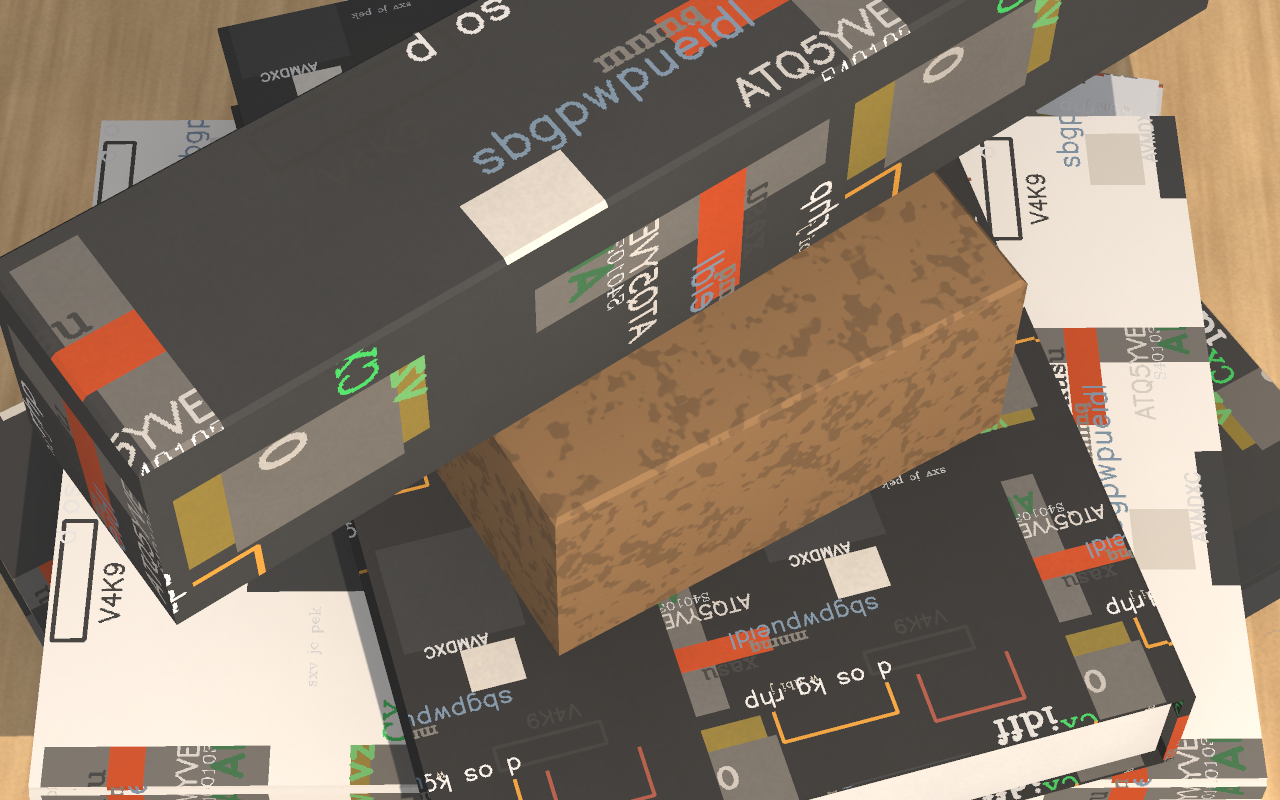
Where along the depth axis is pixel 888,462, counting from the camera, in cm? Digits only. 47.1
Where along the depth axis is pixel 940,654, counting from the camera, in cm? Digits only. 46.0
Where along the depth axis is pixel 665,594, counting from the camera, in cm? Digits only. 46.3
